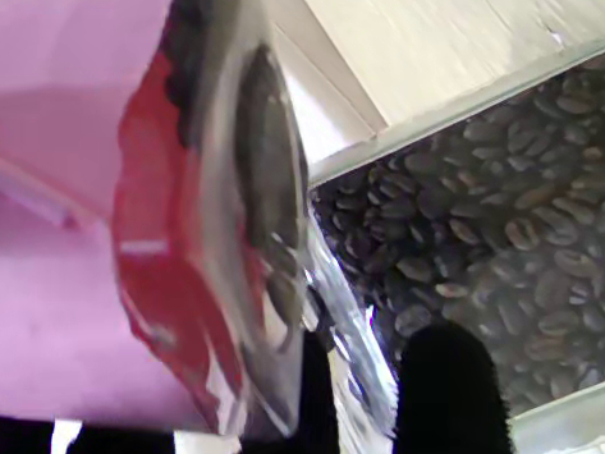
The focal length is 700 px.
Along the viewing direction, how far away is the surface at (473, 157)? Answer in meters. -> Roughly 0.236 m from the viewpoint.
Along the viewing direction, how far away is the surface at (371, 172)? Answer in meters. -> Roughly 0.240 m from the viewpoint.
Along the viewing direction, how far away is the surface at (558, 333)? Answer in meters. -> Roughly 0.223 m from the viewpoint.
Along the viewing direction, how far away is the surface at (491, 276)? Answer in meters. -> Roughly 0.221 m from the viewpoint.
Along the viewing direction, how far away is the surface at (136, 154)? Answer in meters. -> Roughly 0.080 m from the viewpoint.
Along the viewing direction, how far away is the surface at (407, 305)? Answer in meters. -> Roughly 0.219 m from the viewpoint.
